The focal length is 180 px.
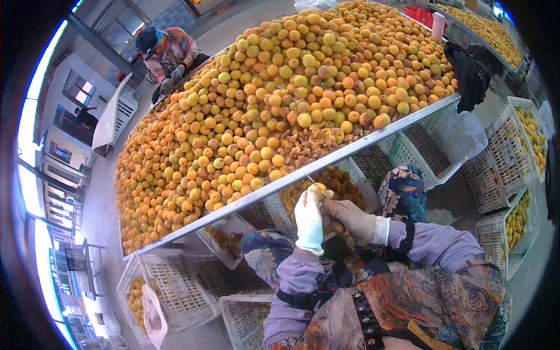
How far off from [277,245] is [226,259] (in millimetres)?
584

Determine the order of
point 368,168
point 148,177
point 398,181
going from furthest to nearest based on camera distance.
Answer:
point 368,168
point 148,177
point 398,181

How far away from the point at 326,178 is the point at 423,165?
44.0 centimetres

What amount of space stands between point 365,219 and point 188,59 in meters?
1.369

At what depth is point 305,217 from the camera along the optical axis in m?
0.359

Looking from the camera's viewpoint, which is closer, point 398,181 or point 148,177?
point 398,181

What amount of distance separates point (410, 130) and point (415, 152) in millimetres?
351

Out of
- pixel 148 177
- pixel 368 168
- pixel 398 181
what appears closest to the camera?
pixel 398 181

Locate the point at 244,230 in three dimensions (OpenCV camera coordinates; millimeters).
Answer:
(-232, 274, 914)

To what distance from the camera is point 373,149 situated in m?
0.872

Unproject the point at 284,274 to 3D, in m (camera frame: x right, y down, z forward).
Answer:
(-0.007, 0.190, 0.322)

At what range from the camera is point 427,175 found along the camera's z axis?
0.553 metres

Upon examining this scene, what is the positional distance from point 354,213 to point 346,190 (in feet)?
1.336

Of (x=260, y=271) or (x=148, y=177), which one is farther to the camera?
(x=148, y=177)

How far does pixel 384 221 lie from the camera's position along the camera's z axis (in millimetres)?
315

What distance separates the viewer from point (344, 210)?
34.0cm

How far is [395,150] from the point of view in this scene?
729 millimetres

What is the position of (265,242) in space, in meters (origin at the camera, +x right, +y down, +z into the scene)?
(-0.056, 0.163, 0.437)

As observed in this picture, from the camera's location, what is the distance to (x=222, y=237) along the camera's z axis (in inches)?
37.37

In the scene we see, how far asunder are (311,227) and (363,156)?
2.240ft

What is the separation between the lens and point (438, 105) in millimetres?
385

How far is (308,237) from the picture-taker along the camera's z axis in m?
0.344

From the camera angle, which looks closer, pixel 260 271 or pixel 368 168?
pixel 260 271
